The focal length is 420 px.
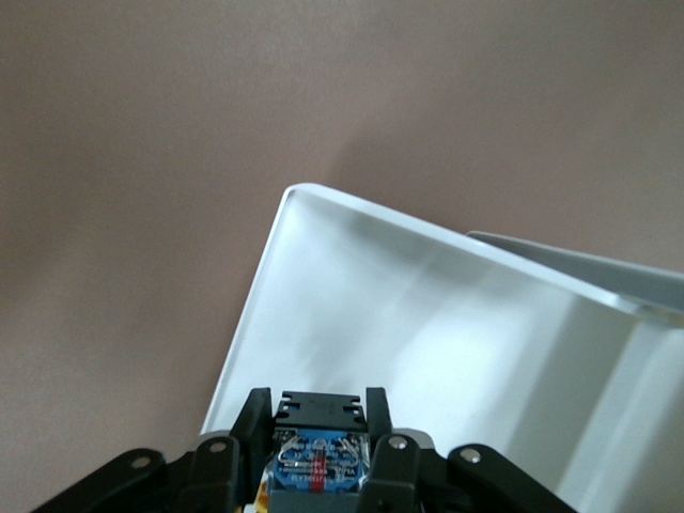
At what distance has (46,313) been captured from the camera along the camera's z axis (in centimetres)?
24.6

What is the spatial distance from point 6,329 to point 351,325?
206mm

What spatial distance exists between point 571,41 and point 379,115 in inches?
5.65

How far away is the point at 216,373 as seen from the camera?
27.3 centimetres

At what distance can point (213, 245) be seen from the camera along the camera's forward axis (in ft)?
0.848

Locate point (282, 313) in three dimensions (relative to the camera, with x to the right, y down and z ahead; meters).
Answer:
(-0.039, 0.035, 0.263)

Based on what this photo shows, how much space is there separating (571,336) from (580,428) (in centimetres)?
5.4

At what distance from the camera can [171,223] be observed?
0.824 ft

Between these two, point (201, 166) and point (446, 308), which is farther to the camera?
point (446, 308)

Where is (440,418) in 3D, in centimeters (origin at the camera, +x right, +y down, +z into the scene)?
(6.4, 10.6, 27.3)

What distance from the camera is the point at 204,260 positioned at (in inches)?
10.20

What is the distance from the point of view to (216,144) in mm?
248

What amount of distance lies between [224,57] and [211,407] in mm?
215

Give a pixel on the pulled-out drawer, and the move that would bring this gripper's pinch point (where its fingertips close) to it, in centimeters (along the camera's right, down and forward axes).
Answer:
[353,289], offset (1.6, -4.0, 10.2)

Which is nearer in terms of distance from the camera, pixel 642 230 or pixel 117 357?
pixel 117 357

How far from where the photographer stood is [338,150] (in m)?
0.262

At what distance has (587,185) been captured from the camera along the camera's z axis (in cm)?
30.0

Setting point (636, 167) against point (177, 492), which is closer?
point (177, 492)
